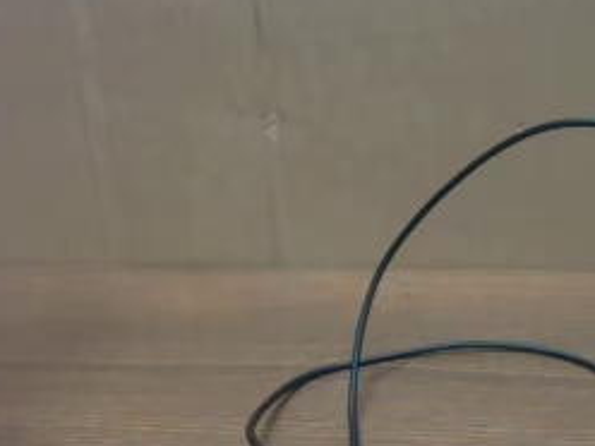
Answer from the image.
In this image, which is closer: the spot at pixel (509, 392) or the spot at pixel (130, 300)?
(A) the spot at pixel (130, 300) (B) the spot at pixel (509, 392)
(B)
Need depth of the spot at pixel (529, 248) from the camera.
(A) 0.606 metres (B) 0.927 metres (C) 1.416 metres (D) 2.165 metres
(A)
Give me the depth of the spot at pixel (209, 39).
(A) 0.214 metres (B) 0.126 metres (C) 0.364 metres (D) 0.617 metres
(D)
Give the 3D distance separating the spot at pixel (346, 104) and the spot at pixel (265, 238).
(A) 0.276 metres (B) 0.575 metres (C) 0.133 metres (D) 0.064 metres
(C)
